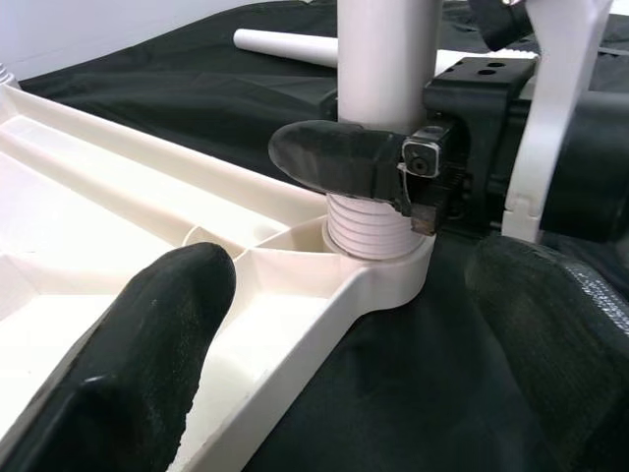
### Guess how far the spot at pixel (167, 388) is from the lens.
Around 6.6 cm

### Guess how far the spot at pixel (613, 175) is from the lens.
Around 9.5 cm

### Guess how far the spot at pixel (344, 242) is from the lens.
Around 16.3 cm

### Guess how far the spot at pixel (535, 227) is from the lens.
Around 10.8 cm

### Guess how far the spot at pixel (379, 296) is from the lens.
Around 17.3 cm

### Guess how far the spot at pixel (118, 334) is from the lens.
Around 6.1 cm

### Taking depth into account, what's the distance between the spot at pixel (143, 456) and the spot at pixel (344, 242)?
Around 11.2 cm

